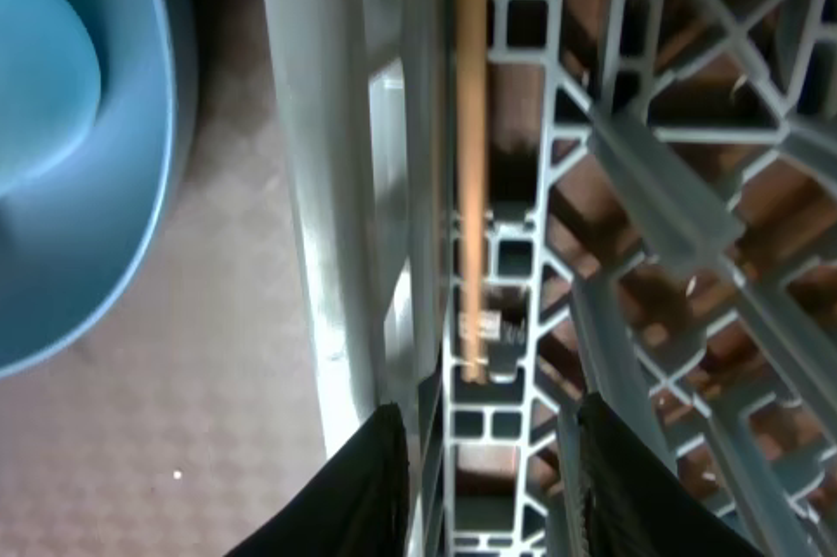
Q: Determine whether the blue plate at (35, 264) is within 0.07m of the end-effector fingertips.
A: no
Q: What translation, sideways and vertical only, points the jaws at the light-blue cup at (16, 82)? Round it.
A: left: 0.11m and up: 0.05m
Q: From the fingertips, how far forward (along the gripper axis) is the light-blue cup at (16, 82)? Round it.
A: 0.06m
